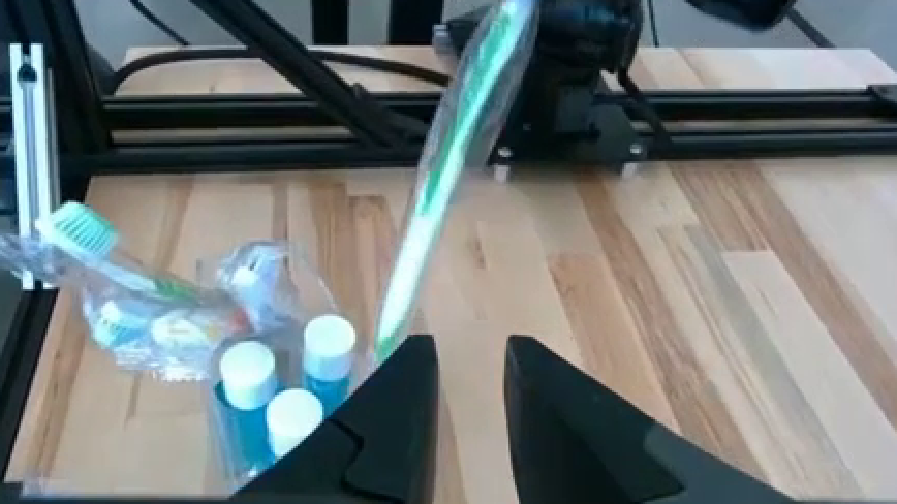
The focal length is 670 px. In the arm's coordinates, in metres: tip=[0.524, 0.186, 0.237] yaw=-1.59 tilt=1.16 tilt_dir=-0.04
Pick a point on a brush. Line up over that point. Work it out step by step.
Brush: pixel (457, 120)
Where the gripper would land: below the image
Offset right in the image ≈ 0.002 m
Offset up in the image ≈ 0.081 m
Image right, in the arm's axes = (cos(yaw), sin(yaw)) = (cos(-1.59), sin(-1.59)) = (-0.019, -1.000)
Image up, in the arm's axes = (-sin(yaw), cos(yaw)) = (1.000, -0.019)
Move = offset right × image right + offset up × image up = 0.002 × (-0.019, -1.000) + 0.081 × (1.000, -0.019) = (0.081, -0.004) m
Target = tip + move = (0.524, 0.186) + (0.081, -0.004) = (0.605, 0.182) m
Distance to move = √(0.081² + (-0.004)²) = 0.081 m
Already lined up (within 0.02 m)? 0.081 ≥ 0.02, so no
